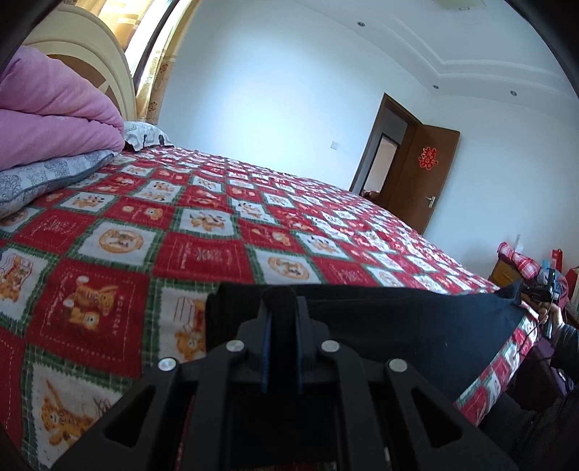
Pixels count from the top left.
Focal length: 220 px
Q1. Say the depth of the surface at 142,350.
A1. 11.1 centimeters

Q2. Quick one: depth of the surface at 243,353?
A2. 7.1 centimeters

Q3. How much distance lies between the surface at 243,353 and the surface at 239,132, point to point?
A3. 239.5 centimeters

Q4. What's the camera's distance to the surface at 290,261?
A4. 28.4 centimeters

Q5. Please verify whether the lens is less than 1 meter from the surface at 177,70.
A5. No

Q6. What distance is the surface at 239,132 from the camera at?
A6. 207.0 centimeters

